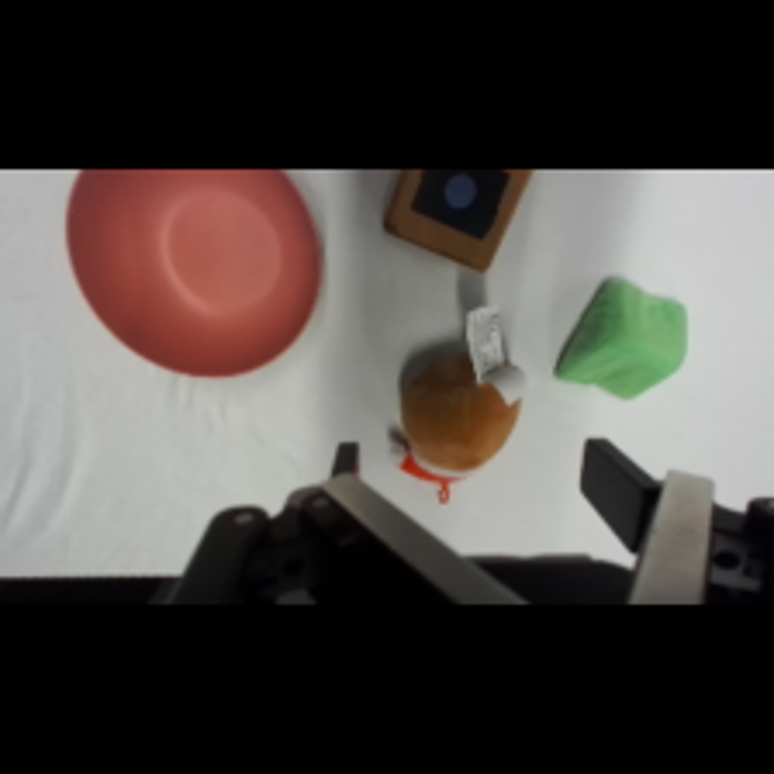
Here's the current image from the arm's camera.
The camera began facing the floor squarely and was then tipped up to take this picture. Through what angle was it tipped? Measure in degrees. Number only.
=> 20
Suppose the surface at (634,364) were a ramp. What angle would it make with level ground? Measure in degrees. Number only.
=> 44
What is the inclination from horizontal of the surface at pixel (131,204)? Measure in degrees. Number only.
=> 61
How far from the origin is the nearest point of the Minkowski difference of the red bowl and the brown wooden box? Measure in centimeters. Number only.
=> 5.0
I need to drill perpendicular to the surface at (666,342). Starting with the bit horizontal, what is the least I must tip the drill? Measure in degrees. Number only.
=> 51
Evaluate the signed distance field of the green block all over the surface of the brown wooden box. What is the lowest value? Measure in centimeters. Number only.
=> 9.9
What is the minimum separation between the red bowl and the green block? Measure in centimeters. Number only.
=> 21.3
